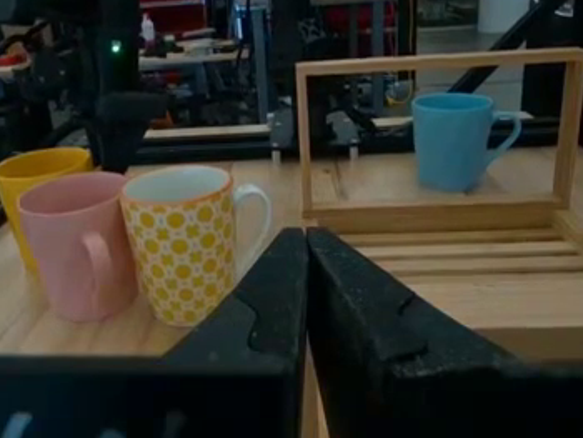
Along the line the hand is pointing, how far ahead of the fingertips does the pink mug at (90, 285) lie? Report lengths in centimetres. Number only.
25.9

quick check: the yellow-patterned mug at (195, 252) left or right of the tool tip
left

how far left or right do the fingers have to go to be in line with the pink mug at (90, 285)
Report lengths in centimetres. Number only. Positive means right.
-14.4

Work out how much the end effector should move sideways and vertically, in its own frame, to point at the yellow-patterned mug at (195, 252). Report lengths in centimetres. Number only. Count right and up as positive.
-5.9, -13.4

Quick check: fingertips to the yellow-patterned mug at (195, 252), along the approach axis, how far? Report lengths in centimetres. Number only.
24.2

